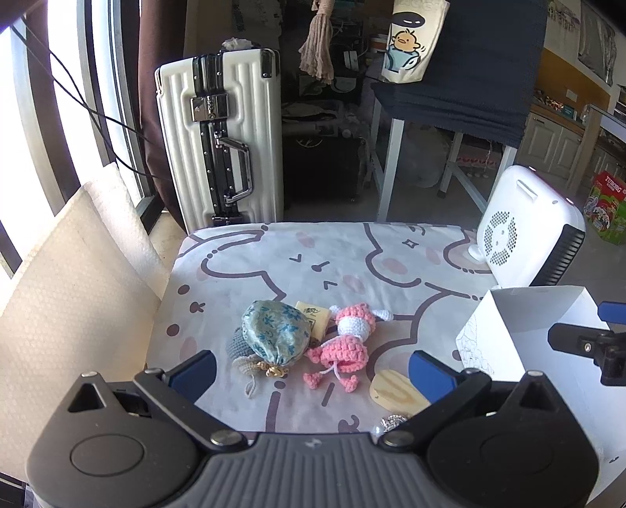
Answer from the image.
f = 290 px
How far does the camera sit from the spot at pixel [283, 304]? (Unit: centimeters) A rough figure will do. approx. 40 cm
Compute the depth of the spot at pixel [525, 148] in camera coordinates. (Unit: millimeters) approx. 1345 mm
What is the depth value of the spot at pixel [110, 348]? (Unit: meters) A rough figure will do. approx. 0.34 m
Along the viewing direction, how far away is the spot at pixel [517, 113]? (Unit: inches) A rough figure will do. approx. 20 in
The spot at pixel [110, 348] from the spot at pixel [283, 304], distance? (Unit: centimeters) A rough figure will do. approx. 26 cm
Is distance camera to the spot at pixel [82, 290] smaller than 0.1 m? no
